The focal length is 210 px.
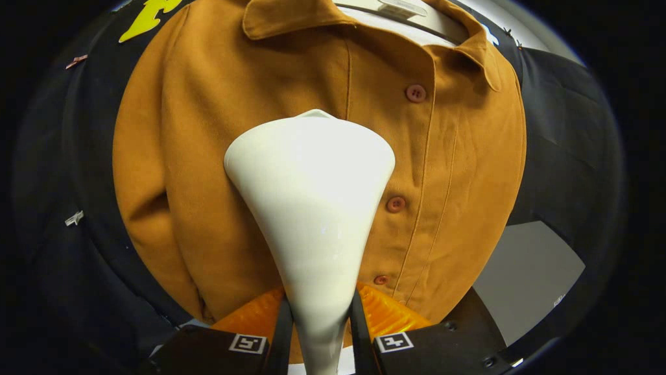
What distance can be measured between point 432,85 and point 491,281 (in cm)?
34.5

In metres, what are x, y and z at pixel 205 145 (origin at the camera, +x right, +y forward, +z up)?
(-0.077, 0.111, 0.030)

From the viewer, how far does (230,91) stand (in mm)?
107

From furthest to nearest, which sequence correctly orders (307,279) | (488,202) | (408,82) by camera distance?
(488,202), (408,82), (307,279)

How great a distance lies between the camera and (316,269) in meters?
0.10

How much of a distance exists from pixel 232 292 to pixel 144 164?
14.3 cm

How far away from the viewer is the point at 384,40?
10.4 cm

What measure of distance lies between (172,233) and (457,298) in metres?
0.35

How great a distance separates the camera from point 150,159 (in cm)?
10.4

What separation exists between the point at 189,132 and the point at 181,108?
2.0 cm

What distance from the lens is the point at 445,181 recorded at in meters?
0.17

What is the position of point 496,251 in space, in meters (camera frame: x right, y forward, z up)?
(0.341, 0.322, -0.145)

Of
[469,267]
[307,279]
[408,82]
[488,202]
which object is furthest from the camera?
[469,267]

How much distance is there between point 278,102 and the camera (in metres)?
0.12

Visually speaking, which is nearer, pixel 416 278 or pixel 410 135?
pixel 410 135

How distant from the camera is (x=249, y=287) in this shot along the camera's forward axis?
0.513 ft

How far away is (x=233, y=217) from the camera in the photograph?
133 mm

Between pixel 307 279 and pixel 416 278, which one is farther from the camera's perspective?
pixel 416 278

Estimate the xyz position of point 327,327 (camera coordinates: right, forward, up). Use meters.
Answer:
(-0.002, 0.097, -0.093)

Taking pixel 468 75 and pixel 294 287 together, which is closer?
pixel 294 287

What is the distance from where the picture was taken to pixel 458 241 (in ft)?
0.65

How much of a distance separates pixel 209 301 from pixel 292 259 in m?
0.14

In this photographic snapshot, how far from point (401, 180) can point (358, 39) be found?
121 millimetres
